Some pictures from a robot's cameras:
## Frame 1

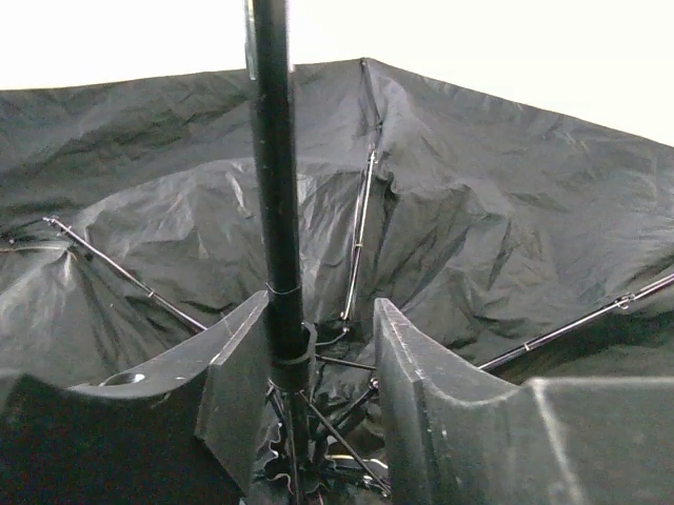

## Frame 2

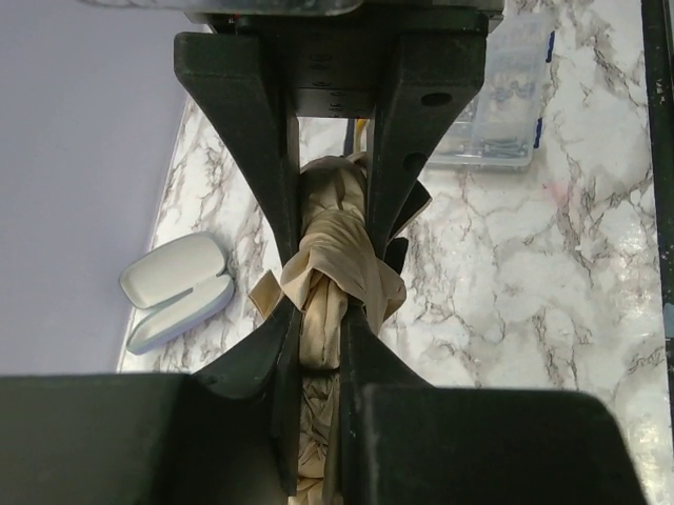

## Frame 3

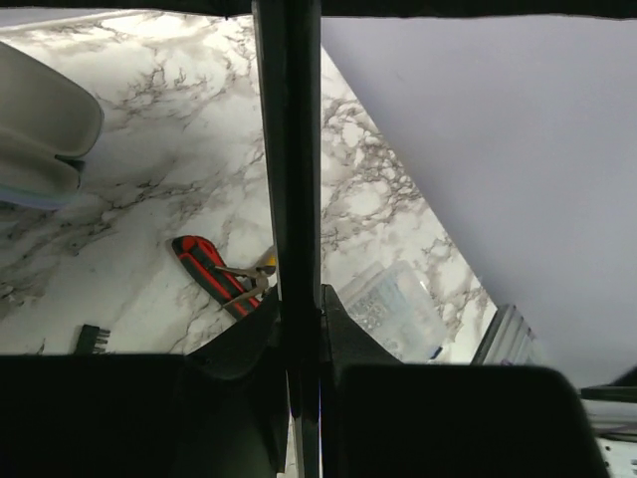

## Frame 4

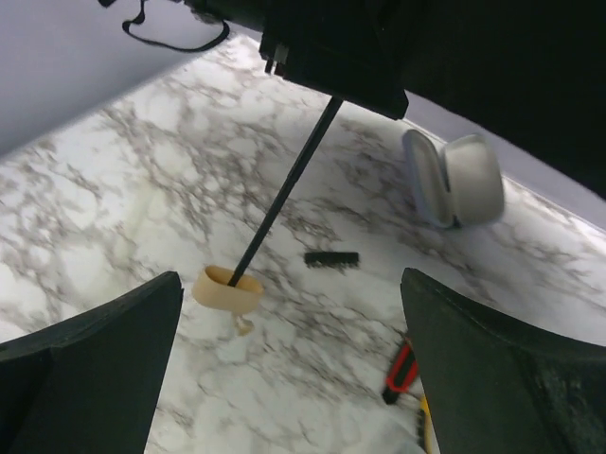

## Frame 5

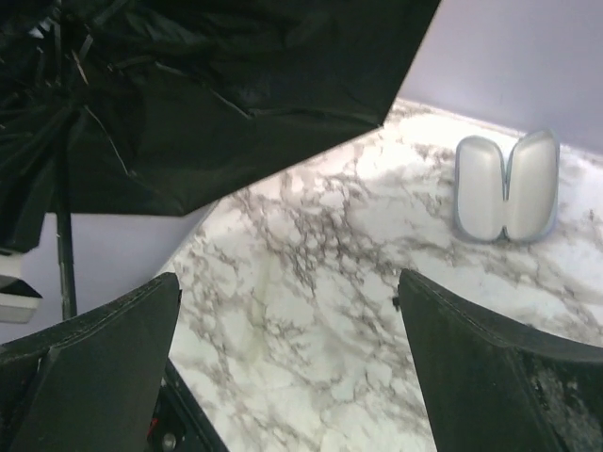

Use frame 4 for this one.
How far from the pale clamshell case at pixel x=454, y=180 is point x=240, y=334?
0.416 m
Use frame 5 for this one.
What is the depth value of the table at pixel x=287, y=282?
0.699 m
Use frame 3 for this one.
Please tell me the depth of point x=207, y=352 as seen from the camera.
0.080 m
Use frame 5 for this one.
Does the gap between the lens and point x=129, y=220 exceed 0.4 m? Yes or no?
yes
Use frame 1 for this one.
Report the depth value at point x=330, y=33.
0.489 m
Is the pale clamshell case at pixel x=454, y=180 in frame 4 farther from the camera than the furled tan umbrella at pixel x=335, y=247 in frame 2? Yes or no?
yes
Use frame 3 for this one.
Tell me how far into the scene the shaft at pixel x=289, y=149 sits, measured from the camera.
0.080 m
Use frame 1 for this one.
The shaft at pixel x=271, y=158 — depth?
0.090 m
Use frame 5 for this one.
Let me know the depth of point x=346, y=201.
0.722 m
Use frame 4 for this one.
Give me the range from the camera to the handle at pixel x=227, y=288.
0.290 m
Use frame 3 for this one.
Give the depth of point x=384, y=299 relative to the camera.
0.584 m
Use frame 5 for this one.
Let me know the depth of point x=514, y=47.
0.499 m
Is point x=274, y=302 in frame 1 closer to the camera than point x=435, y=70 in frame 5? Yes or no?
yes
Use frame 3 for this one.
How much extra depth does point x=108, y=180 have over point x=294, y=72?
0.339 m
